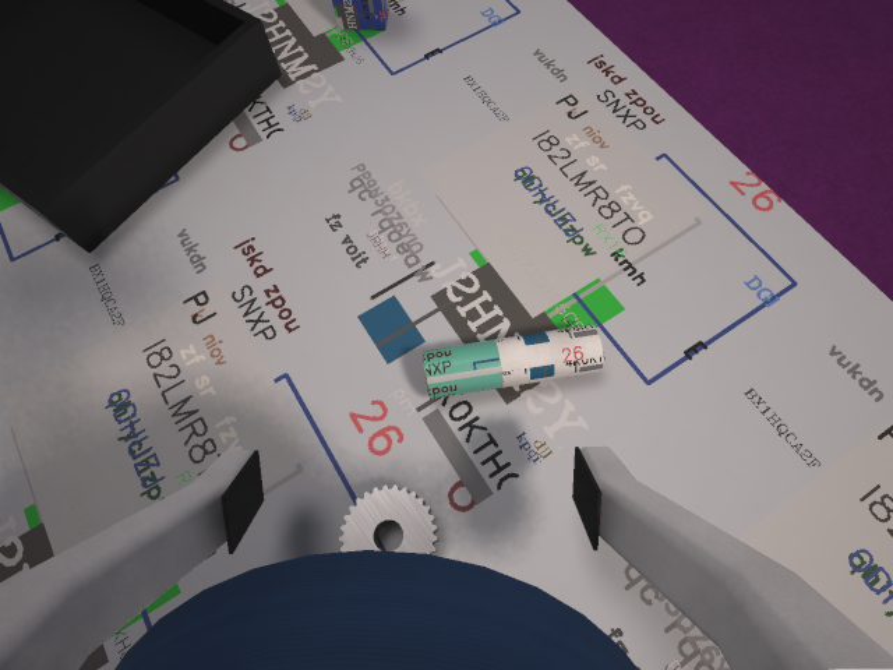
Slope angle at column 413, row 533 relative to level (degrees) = 0
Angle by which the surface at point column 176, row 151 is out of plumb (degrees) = 0
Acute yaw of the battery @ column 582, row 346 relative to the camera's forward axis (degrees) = 85
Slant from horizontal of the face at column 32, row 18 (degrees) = 0
